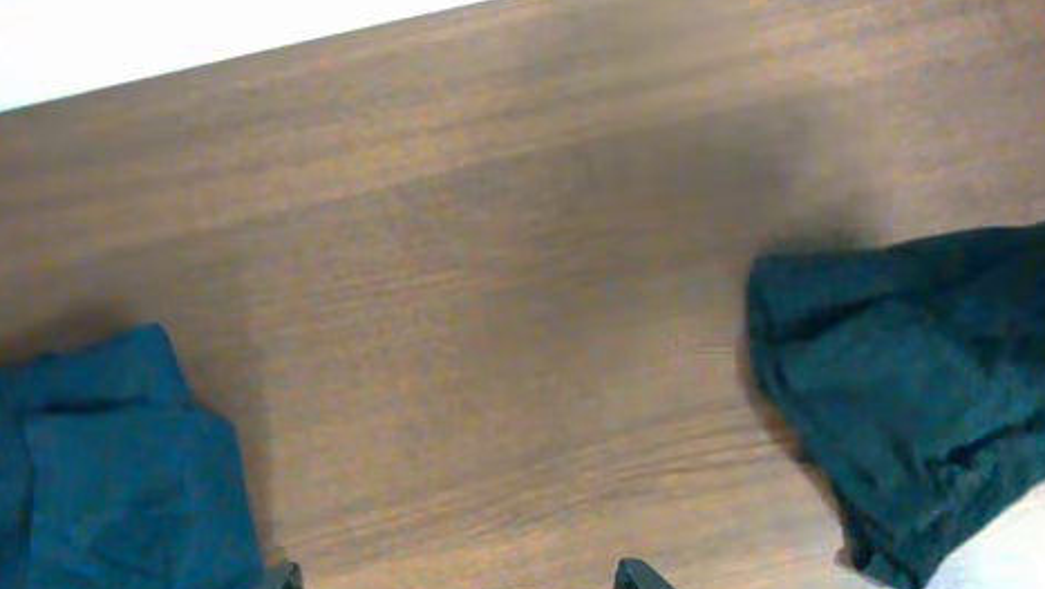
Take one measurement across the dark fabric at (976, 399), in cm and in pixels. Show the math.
Real size ≈ 18.9 cm
Edges: (955, 235), (992, 517)
Apparent size = √((992 - 955)² + (517 - 235)²) = 284 px
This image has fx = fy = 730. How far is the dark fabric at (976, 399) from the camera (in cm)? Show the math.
Distance from the camera = focal length · real size / apparent size = 730 · 18.9 / 284 = 48.6 cm
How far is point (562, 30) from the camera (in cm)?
59.6
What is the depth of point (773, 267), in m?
0.53
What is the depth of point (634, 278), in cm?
53.9
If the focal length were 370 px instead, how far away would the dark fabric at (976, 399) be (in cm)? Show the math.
Distance from the camera = focal length · real size / apparent size = 370 · 18.9 / 284 = 24.6 cm
